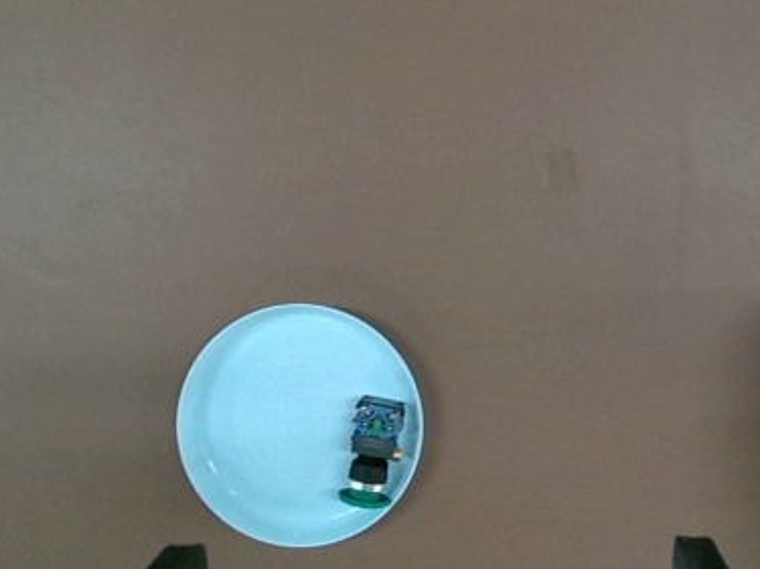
the small blue switch left-right offset: left: 8cm
the small blue switch distance along gripper axis: 40cm
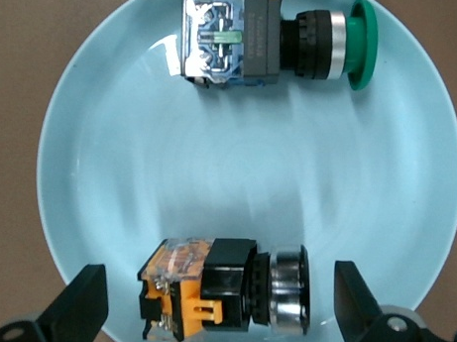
the blue plate near 125,180 left-right offset: left: 5cm
the blue plate near 125,180 distance along gripper axis: 2cm
